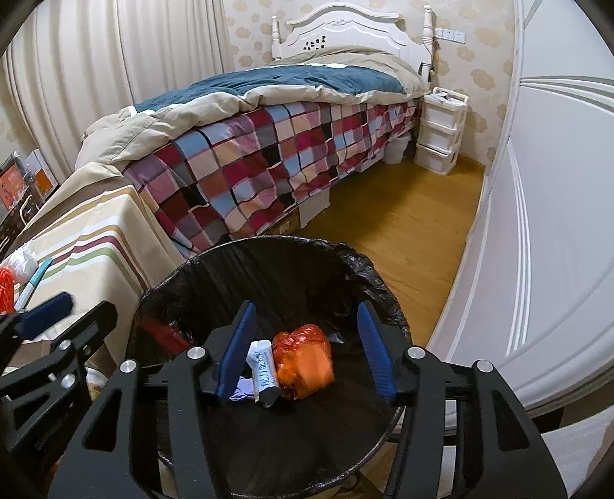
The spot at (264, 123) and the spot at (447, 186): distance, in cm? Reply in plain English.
From the spot at (264, 123) to the spot at (447, 186) it is 128.7 centimetres.

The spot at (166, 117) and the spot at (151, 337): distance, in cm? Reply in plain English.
From the spot at (166, 117) to the spot at (151, 337) it is 44.3 centimetres.

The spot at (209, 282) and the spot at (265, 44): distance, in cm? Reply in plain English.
From the spot at (209, 282) to the spot at (265, 44) it is 271.3 centimetres.

